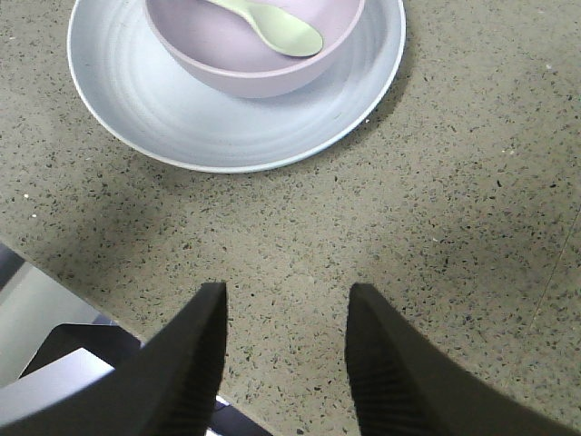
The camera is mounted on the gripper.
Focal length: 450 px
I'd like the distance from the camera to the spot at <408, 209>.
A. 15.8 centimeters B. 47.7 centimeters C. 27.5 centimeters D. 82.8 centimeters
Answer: C
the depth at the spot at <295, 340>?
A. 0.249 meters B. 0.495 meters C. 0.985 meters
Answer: A
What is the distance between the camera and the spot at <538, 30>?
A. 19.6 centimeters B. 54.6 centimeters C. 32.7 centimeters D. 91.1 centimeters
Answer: C
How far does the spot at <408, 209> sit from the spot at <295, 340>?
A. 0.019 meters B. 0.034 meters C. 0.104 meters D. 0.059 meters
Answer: C
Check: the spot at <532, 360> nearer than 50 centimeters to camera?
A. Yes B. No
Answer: A
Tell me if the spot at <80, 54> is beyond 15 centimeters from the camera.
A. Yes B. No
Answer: A
